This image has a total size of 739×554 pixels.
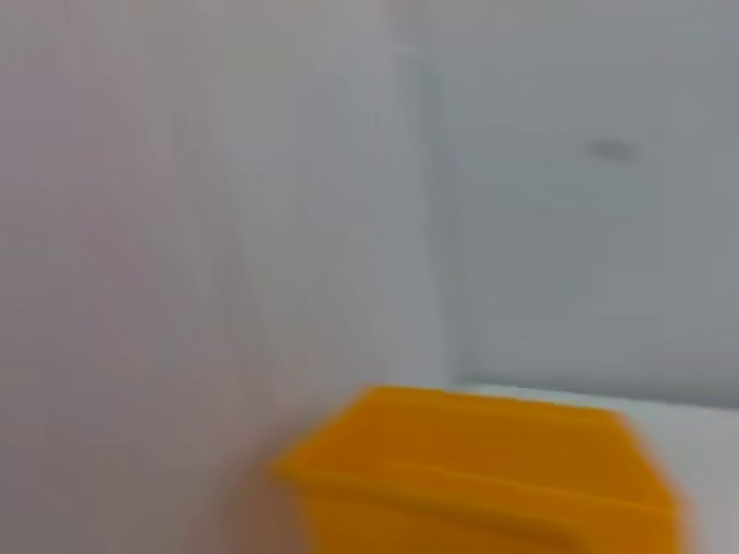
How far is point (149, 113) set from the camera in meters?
0.413

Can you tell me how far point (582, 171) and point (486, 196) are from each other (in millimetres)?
107

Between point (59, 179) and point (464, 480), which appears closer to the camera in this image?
point (59, 179)

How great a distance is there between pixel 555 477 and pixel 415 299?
0.303 metres

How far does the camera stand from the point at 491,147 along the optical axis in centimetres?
78.5

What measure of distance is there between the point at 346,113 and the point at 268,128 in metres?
0.135

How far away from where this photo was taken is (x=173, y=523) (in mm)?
411

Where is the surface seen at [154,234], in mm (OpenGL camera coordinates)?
(-120, 26, -408)

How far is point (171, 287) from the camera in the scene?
418 millimetres

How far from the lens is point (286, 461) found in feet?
1.390

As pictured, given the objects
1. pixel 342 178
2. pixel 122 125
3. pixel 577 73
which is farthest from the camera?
pixel 577 73

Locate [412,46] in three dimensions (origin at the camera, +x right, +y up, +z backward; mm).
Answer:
(56, 260, -786)

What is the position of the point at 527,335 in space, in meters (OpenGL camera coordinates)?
(0.193, -0.065, -0.825)

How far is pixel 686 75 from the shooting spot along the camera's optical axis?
0.690m

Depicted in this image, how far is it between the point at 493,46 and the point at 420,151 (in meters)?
0.133

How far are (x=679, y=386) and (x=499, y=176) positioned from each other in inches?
11.77

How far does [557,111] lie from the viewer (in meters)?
0.748

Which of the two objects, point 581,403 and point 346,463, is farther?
point 581,403

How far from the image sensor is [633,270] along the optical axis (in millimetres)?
757

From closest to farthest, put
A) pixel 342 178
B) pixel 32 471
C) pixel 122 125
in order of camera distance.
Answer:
pixel 32 471 → pixel 122 125 → pixel 342 178

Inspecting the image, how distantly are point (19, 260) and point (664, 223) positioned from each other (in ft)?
2.039

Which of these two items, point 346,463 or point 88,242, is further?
point 346,463

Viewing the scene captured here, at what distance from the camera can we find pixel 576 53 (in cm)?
72.5
